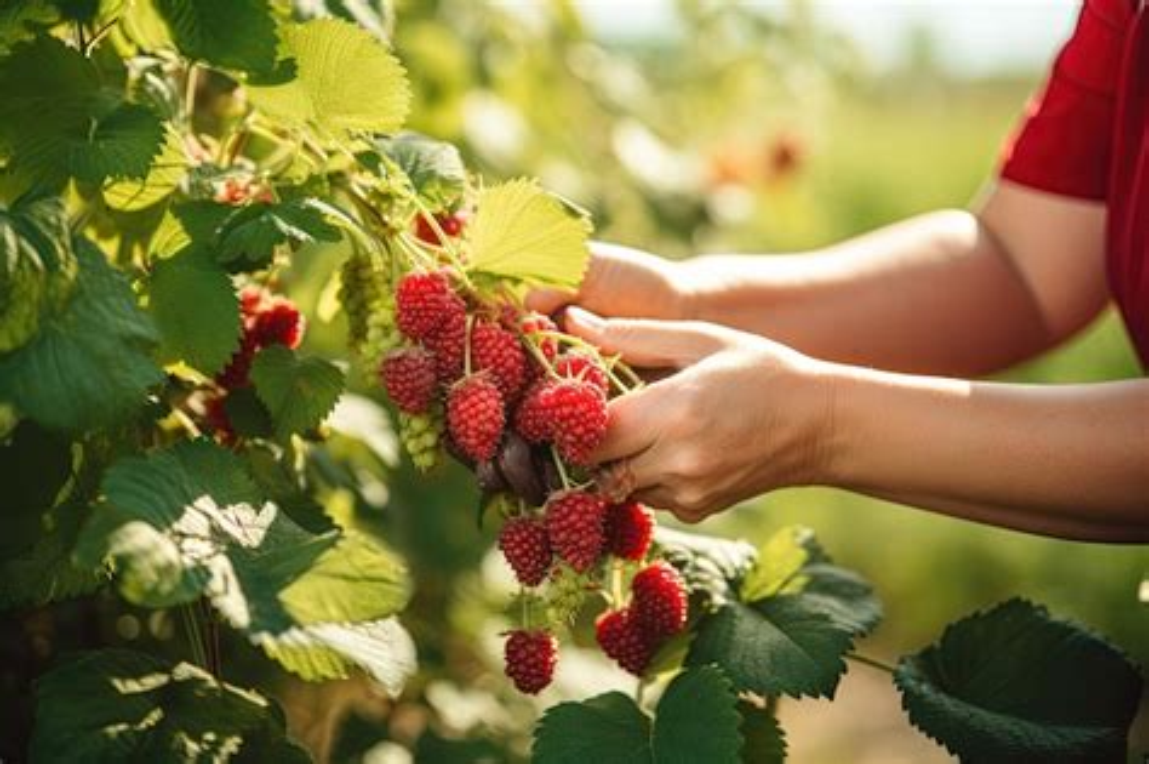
<question>Can you estimate how far the raspberry cluster at column 527, row 454 is from the green leaf at column 250, row 563?</question>
<answer>0.115 m</answer>
<question>Where along the depth axis is the ripe red raspberry at column 575, row 418, counting from the camera?</question>
<answer>0.747 m</answer>
<question>If I drew a straight line from point column 965, row 435 to the ripe red raspberry at column 575, row 418, how long would it be?</question>
<answer>0.161 m</answer>
<question>How do the green leaf at column 250, row 563 and point column 1038, row 510 compare, which is closer to the camera?</question>
<answer>The green leaf at column 250, row 563</answer>
